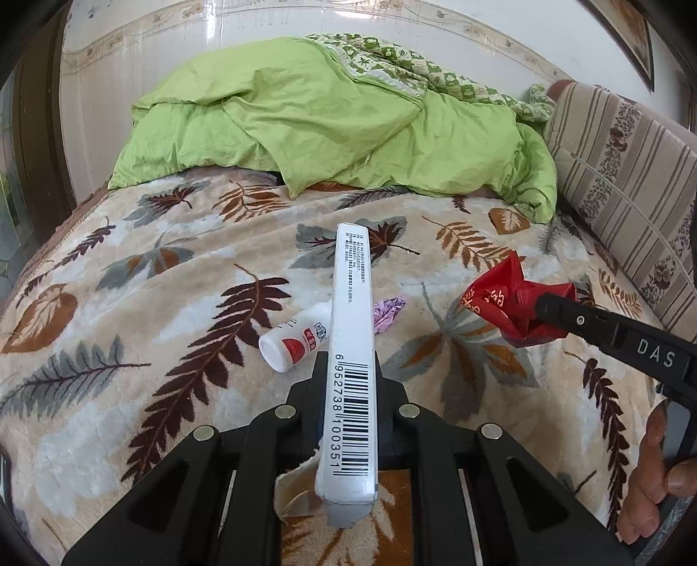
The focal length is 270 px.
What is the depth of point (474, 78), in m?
0.634
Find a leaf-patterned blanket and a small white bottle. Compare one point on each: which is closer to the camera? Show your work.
Leaf-patterned blanket: at (174, 305), depth ≈ 20.7 cm
Small white bottle: at (296, 340), depth ≈ 17.6 cm
Comparison: 17.6 < 20.7
Closer to the camera: small white bottle
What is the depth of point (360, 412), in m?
0.067
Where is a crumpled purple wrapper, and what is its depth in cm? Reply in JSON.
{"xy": [388, 311], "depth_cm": 22.2}
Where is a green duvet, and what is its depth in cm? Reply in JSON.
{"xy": [327, 122], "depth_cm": 38.8}
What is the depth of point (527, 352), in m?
0.215
